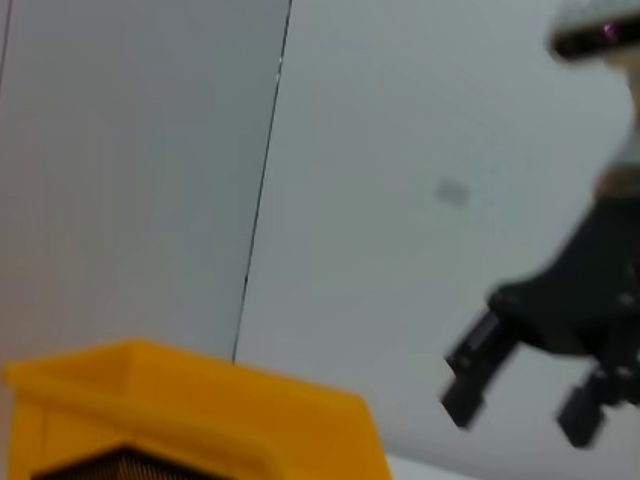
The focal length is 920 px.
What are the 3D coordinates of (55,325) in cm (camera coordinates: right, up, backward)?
(-19.4, -6.3, -67.9)

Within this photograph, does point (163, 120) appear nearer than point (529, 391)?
Yes

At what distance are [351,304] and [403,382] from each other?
92 millimetres

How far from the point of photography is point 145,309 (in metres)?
0.79

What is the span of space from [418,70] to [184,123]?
0.25 meters

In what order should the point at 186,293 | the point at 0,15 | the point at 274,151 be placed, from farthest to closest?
the point at 274,151 → the point at 186,293 → the point at 0,15

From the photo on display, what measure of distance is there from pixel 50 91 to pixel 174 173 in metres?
0.19

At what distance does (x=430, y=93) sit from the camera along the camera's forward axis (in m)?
0.91

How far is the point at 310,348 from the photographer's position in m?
0.96

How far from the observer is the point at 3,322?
624 mm

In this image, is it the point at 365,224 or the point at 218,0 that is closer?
the point at 218,0

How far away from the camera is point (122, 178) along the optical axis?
723 mm

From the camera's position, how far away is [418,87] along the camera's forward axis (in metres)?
0.91

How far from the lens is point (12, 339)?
0.64m

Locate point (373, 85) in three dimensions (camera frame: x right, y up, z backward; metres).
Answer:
(0.054, 0.156, -0.929)

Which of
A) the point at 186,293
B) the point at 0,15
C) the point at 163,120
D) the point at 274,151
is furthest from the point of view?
the point at 274,151

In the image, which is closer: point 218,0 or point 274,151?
point 218,0

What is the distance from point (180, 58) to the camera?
0.77 metres

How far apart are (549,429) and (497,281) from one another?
145mm

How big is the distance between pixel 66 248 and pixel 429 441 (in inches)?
16.97

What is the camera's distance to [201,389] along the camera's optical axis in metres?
0.65

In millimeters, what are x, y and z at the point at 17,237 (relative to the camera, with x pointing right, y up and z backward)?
(-203, 2, -620)

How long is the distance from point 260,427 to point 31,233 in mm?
205
